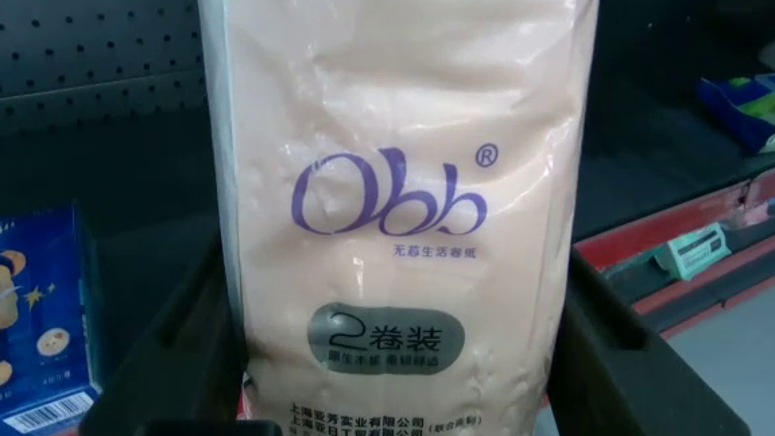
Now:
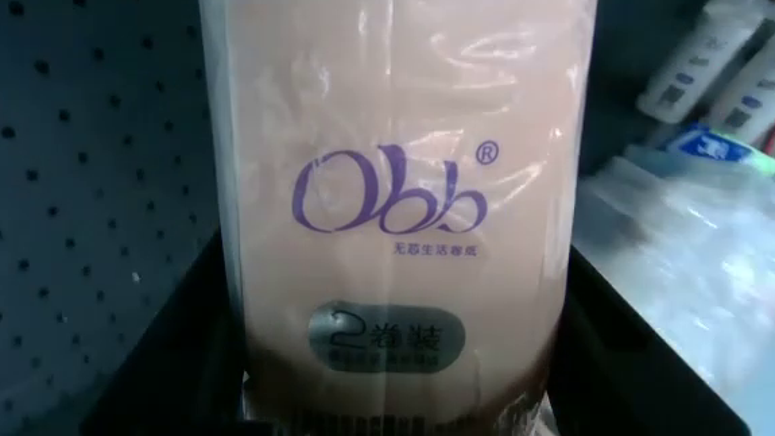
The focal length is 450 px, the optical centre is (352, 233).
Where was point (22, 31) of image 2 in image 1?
out of view
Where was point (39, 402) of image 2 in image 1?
[191, 97]
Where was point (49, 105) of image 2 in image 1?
out of view
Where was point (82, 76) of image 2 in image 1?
out of view
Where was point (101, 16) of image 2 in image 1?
out of view
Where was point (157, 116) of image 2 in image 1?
out of view
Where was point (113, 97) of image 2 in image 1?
out of view
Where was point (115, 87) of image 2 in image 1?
out of view
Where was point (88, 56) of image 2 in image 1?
out of view
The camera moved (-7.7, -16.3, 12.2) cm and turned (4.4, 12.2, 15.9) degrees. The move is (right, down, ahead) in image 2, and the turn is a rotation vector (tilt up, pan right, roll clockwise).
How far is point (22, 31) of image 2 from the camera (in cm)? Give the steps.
Same point in image 1: out of view, so can't triangulate
Depth: about 20.9 cm
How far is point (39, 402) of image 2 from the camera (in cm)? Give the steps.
Same point in image 1: (191, 97)
Lens distortion: small
With the camera's turn undone = (191, 97) rotated by (-4.4, -12.2, -15.9) degrees = (46, 188)
Shift in y = 188 - 402 = -214 px
Pixels from centre = 188 - 233 = -45 px
Depth = (focal length * move down - pixels from centre * move ahead) / shift = (450 * (-16.3) - (-45) * 12.2) / (-214) = (-7335 - (-549)) / (-214) = -6786 / (-214) = 31.7 cm
